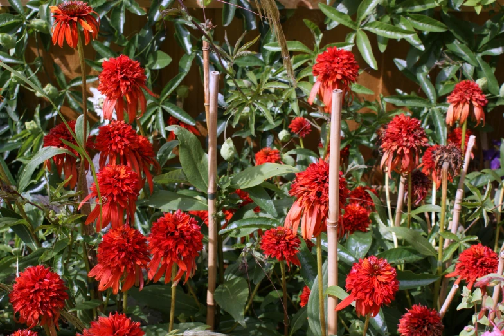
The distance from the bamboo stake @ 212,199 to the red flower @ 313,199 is 19.1 centimetres.
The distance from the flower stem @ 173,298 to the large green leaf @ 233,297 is 12.1 centimetres.
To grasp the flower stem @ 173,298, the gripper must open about 0.6 centimetres.
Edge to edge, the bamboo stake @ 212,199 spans 1.1 centimetres.
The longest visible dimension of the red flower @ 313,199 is 9.8 centimetres.
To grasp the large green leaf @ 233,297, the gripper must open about 4.8 centimetres.
